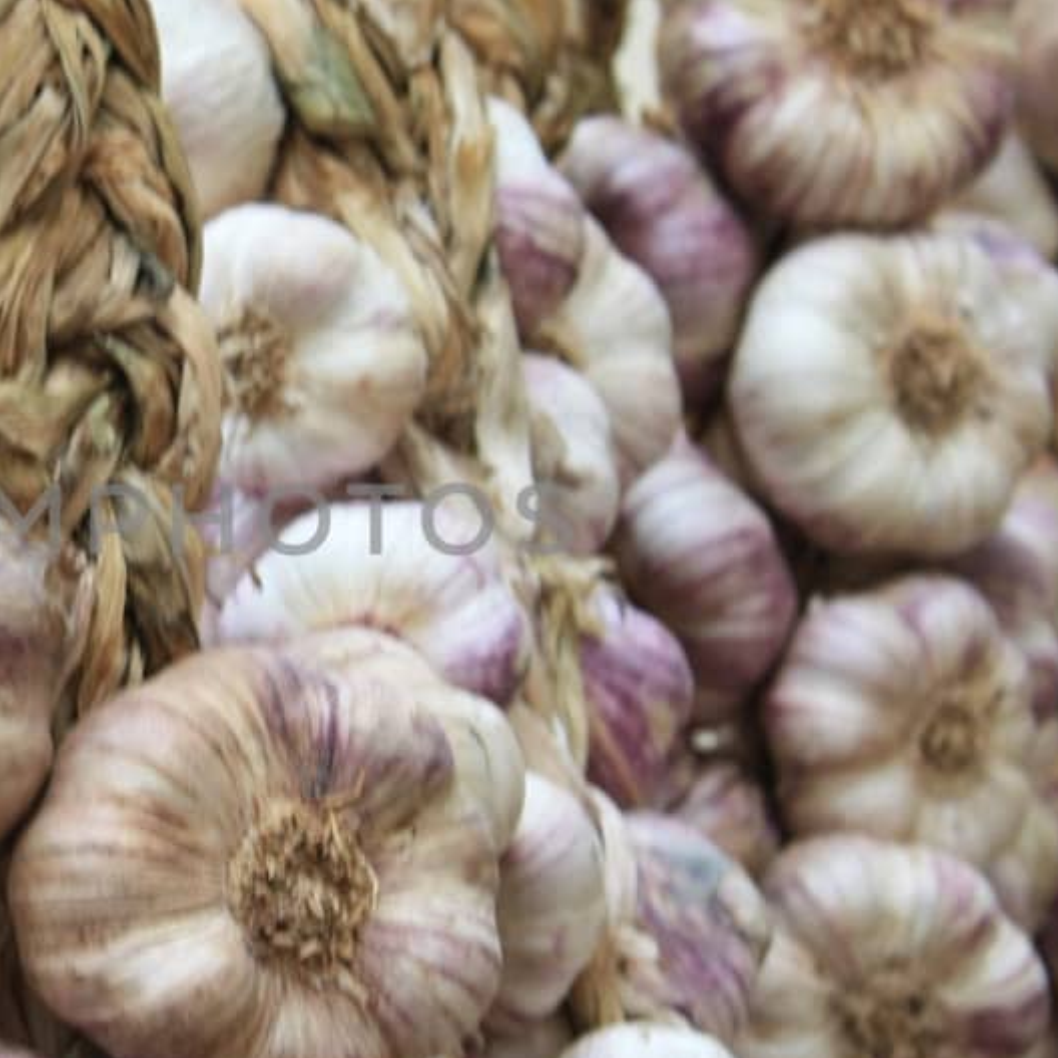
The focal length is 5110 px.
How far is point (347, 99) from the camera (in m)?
0.802
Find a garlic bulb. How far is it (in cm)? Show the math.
Position in the image: (267, 882)
Opposite edges: (93, 1036), (477, 702)
Size in the image = √((477 - 93)² + (1036 - 702)²) = 509 px
True size ≈ 6.7 cm
Distance from the camera = focal length · true size / size in the image = 5110 · 6.7 / 509 = 67.3 cm
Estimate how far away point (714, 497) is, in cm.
88.1
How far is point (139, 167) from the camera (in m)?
0.708
